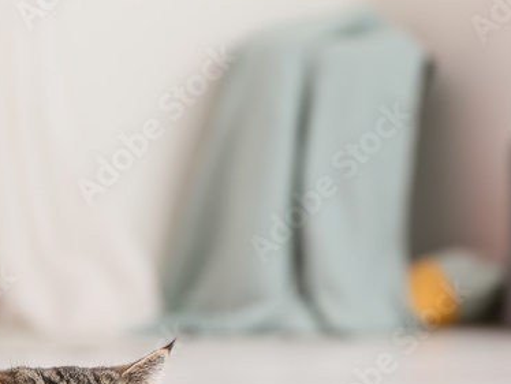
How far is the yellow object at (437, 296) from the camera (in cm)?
480.1
